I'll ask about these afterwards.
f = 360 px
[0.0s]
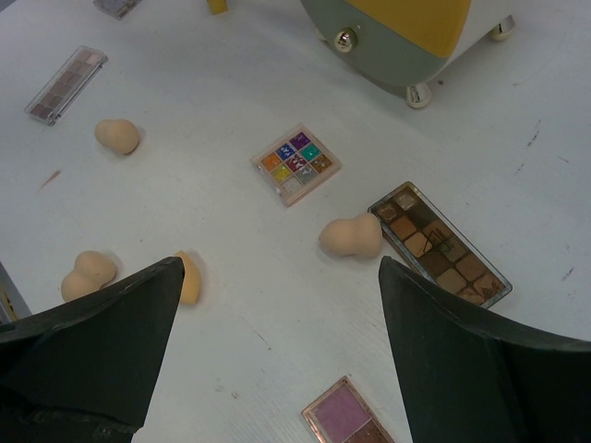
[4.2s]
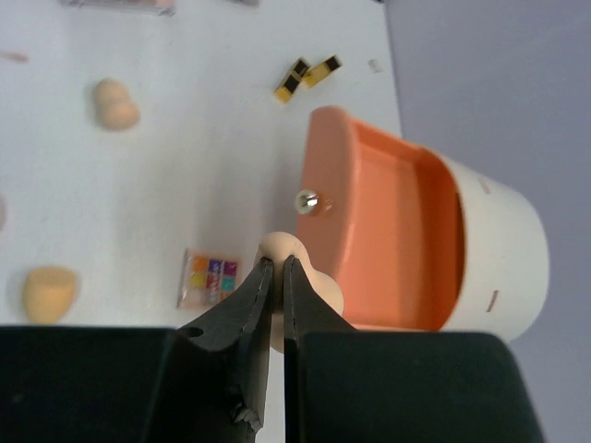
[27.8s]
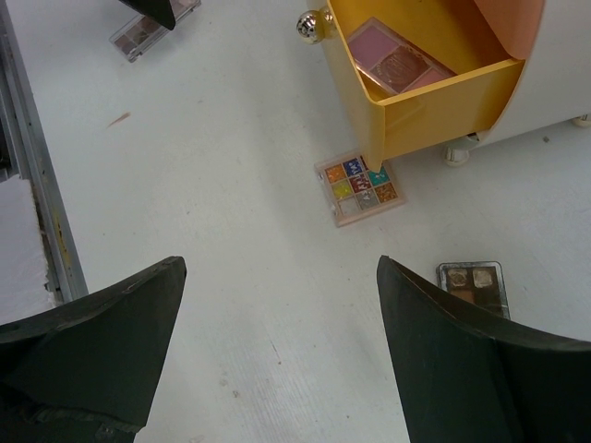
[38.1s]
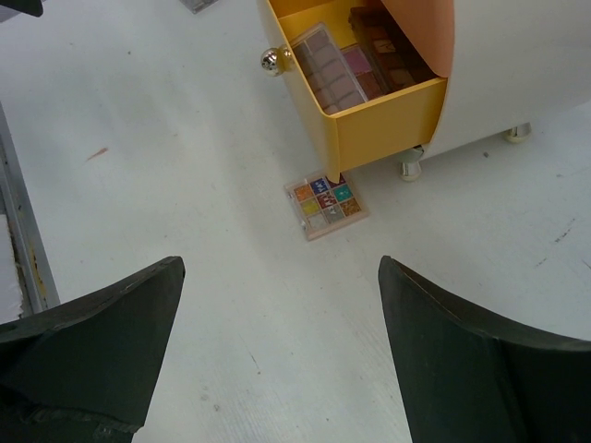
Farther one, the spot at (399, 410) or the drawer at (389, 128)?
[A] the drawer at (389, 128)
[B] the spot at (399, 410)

B

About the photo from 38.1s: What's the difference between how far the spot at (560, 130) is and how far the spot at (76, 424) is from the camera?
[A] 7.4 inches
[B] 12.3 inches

B

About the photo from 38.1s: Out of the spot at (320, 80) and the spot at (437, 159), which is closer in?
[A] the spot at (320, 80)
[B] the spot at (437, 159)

A

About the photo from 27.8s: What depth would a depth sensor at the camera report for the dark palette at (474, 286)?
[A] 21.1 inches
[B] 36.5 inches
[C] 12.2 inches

C

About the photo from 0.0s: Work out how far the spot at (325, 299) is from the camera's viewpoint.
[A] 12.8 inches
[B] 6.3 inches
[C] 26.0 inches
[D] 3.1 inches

A

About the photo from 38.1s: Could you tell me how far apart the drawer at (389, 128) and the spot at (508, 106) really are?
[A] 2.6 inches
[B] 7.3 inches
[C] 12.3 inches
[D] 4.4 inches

D

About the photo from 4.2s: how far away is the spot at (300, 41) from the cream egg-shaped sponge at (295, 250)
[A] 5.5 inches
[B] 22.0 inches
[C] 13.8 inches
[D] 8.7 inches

B

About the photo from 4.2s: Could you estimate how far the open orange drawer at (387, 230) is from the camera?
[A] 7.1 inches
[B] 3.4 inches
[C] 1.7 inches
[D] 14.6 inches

D

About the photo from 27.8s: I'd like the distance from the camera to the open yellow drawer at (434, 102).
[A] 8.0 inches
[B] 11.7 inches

A

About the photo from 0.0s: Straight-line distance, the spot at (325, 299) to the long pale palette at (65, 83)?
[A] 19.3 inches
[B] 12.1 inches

A

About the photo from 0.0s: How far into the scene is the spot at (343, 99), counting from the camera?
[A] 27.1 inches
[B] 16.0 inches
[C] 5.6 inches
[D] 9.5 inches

B

